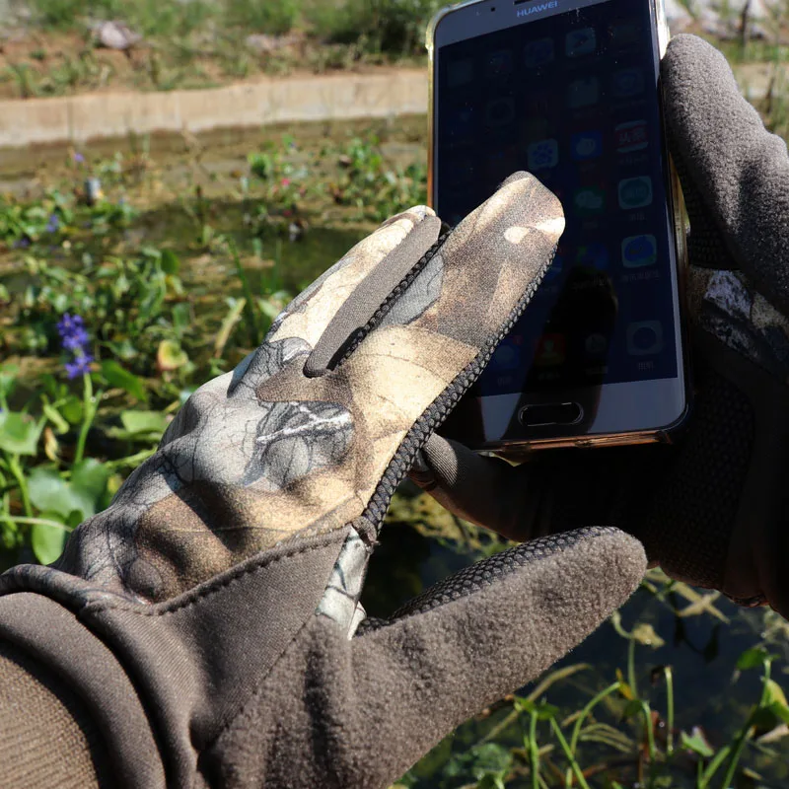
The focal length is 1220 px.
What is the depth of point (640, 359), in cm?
36.3
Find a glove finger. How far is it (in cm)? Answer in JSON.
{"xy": [486, 635], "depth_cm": 29.6}
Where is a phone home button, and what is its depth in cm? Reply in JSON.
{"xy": [551, 414], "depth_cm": 36.7}
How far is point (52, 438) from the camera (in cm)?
51.0
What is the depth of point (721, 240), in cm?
34.4
